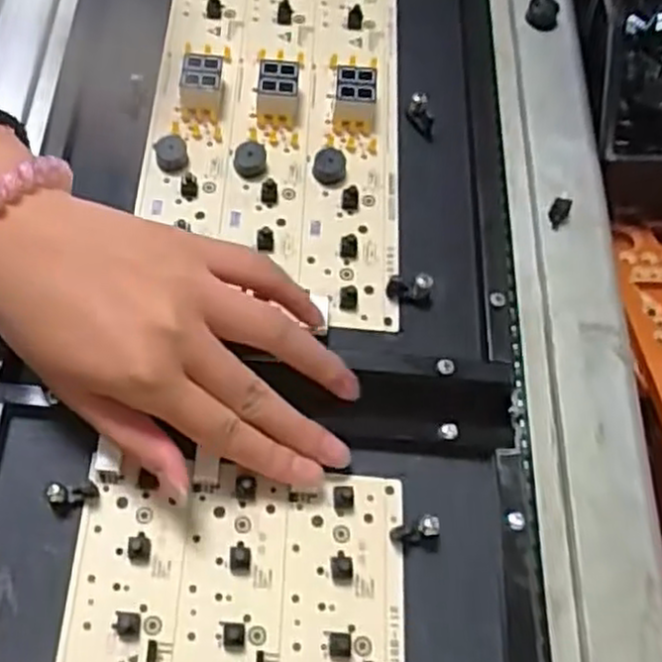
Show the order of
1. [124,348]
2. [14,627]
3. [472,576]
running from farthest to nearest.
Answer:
[472,576]
[14,627]
[124,348]

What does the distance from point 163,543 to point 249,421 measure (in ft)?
0.210

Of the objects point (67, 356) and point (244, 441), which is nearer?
point (67, 356)

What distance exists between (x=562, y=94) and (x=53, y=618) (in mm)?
359

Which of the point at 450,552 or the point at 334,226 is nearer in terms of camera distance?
the point at 450,552

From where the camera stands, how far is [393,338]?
0.346 metres

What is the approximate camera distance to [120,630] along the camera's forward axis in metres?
0.280

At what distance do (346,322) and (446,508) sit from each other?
0.092 meters

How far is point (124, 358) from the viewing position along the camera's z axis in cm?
24.5

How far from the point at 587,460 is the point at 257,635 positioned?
0.152 meters

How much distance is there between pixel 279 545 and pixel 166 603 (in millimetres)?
50

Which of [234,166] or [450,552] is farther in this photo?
[234,166]

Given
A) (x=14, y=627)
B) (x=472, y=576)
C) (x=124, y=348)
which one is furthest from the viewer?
(x=472, y=576)

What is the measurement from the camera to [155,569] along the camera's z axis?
0.951 feet

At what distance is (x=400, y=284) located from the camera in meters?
0.347

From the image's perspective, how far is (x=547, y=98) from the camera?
411 mm

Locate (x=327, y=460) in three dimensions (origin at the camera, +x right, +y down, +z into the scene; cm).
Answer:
(-0.3, 5.3, 30.7)

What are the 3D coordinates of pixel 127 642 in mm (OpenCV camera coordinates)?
(-79, 120, 279)

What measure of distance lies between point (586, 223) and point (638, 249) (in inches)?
2.59

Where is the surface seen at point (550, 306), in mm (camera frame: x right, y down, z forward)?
(98, -12, 351)

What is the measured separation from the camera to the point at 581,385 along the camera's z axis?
1.101 feet

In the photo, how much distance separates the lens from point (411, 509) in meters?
0.317

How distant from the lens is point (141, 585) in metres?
0.287
